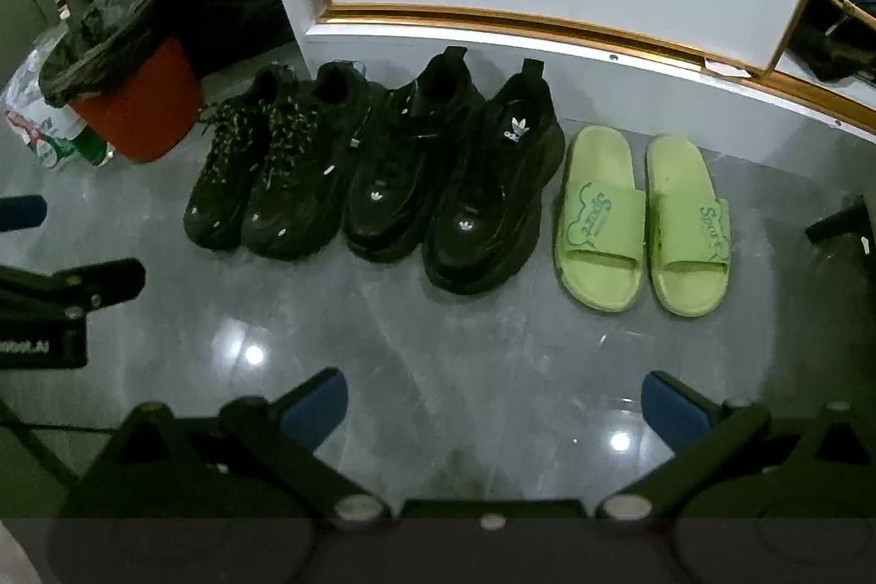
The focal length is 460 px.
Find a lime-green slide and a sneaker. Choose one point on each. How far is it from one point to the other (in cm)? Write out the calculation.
Lime-green slide: at (688, 220), depth ≈ 45.1 cm
Sneaker: at (483, 233), depth ≈ 43.0 cm
Gap in the image plane ≈ 21.6 cm
Depth gap = 45.1 − 43.0 = 2.1 cm
Distance = √(gap in the image plane² + depth gap²) = √(21.6² + 2.1²) = 21.7 cm
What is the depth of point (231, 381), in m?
0.443
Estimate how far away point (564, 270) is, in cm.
46.6
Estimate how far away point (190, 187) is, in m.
0.556
